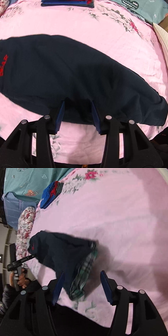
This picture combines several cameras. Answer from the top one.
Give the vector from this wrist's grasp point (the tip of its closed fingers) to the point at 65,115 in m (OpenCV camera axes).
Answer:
(-0.022, 0.024, 0.002)

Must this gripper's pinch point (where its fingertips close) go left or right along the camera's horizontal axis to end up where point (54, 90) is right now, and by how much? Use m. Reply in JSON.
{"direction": "left", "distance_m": 0.042}

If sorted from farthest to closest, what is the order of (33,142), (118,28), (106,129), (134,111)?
(118,28) → (134,111) → (33,142) → (106,129)

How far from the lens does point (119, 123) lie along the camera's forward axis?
7.2cm

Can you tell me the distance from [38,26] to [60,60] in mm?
175

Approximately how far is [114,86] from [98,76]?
0.038 metres

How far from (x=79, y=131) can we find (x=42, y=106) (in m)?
0.083

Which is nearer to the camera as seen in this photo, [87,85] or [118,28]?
[87,85]

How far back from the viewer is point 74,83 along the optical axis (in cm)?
14.2

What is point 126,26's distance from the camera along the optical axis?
26.1 centimetres

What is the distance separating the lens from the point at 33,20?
17.9 cm

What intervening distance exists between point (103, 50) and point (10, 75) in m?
0.234

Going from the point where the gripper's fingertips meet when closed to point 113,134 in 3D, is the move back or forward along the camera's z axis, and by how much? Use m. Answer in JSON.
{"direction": "back", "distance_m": 0.077}

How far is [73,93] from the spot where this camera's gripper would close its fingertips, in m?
0.020

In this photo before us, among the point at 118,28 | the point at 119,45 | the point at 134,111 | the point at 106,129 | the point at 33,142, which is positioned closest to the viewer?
the point at 106,129

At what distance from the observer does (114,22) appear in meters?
0.247

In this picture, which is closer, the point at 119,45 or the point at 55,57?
the point at 55,57

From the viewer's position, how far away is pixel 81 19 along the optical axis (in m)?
0.212

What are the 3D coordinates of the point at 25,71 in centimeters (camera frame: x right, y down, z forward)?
(-11.4, -2.5, 12.5)

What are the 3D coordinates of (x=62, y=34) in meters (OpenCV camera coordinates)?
(-0.057, -0.136, 0.182)

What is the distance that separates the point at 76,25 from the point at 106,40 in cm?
10.5

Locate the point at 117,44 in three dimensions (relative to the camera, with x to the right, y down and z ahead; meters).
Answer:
(0.108, -0.121, 0.213)

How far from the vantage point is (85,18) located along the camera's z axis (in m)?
0.217

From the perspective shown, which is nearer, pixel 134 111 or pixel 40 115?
pixel 40 115

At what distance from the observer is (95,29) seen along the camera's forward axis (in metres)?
0.210

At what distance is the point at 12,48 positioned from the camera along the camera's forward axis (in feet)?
0.389

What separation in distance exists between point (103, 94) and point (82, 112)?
5.3cm
